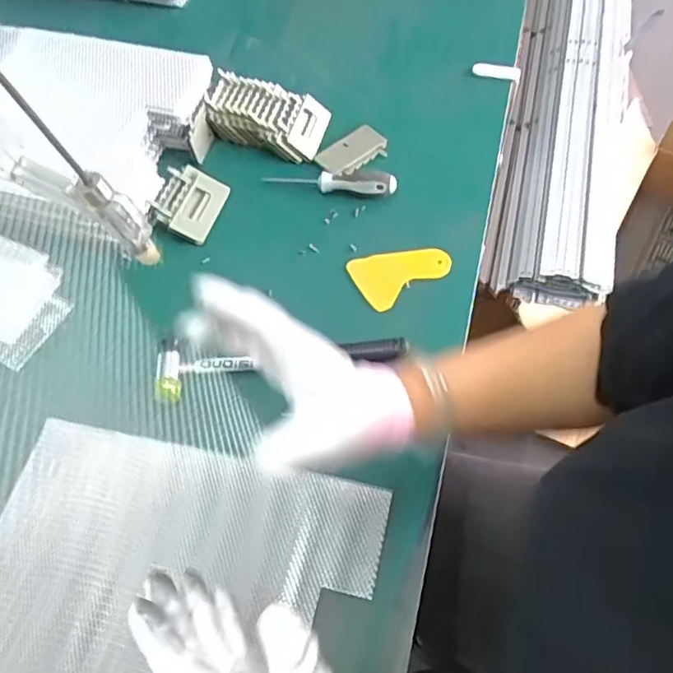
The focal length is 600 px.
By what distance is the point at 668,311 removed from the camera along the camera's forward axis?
0.33 meters

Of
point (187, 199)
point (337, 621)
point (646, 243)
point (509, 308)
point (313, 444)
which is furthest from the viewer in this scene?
point (646, 243)

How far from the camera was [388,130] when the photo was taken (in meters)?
0.74

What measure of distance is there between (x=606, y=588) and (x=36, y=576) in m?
0.45

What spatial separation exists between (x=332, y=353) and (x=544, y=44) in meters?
0.91

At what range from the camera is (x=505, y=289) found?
2.706ft

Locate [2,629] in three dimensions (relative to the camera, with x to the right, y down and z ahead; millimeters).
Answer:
(-268, 235, 477)

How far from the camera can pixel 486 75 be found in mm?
795

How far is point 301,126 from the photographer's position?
72.1 cm

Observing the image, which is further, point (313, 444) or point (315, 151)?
point (315, 151)

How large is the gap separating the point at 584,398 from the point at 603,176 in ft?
3.44

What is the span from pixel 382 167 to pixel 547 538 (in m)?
0.51

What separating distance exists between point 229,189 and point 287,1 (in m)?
0.39

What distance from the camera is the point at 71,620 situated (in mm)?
483

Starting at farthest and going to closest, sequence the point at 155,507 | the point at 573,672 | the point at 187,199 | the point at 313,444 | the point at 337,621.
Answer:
1. the point at 187,199
2. the point at 155,507
3. the point at 337,621
4. the point at 313,444
5. the point at 573,672

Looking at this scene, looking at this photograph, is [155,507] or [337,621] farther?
[155,507]

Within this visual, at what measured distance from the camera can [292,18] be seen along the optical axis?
88.7cm

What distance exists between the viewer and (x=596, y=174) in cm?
131.5

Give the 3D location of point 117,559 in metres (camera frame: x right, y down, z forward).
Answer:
(-0.187, 0.190, 0.508)

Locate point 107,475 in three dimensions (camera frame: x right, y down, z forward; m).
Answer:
(-0.208, 0.126, 0.540)

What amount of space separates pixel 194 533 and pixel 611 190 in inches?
48.28

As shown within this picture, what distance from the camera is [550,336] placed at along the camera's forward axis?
0.43m

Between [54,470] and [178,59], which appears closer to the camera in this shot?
[54,470]
